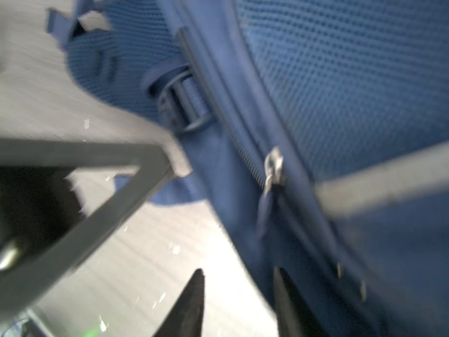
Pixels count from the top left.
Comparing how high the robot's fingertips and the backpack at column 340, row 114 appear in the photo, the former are lower.
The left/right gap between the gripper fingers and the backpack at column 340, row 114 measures 3.3 centimeters right.
